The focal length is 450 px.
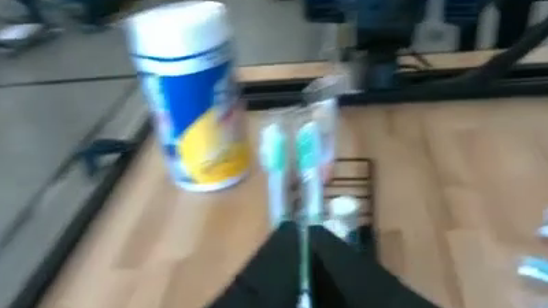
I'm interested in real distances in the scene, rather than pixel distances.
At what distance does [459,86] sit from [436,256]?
1.253 ft

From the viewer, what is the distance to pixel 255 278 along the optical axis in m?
0.075

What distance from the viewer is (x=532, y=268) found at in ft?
1.519

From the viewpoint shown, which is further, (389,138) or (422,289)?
(389,138)

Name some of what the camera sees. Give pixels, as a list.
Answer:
- yellow label [217,151]
- small black wire-mesh caddy [348,192]

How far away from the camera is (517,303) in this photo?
42.8 centimetres

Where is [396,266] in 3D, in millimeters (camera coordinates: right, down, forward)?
(136, 125, 493)

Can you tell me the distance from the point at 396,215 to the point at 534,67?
1.433ft

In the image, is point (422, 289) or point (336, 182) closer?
point (422, 289)

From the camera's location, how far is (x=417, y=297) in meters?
0.068

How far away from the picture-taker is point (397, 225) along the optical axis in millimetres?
555

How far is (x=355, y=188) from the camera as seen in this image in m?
0.623

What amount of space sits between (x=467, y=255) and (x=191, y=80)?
363 millimetres

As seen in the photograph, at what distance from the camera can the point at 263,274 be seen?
3.01 inches

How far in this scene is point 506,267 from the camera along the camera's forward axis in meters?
0.470

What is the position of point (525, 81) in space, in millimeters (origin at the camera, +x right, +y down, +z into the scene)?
(432, -124, 773)
